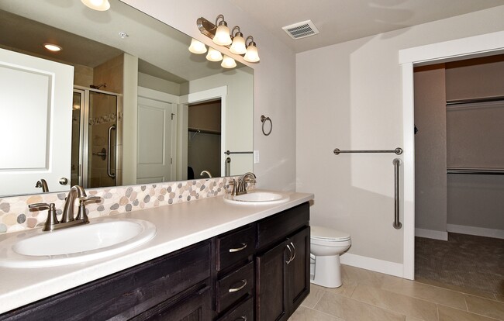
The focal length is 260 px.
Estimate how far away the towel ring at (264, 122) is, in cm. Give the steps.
Edge pixels: (264, 115), (266, 136)
True span ≈ 20.1 cm
Span in pixels = sqrt((266 - 264)^2 + (136 - 115)^2) = 21 px
Distance = focal length * true span / span in pixels = 260 * 20.1 / 21 = 248.9 cm
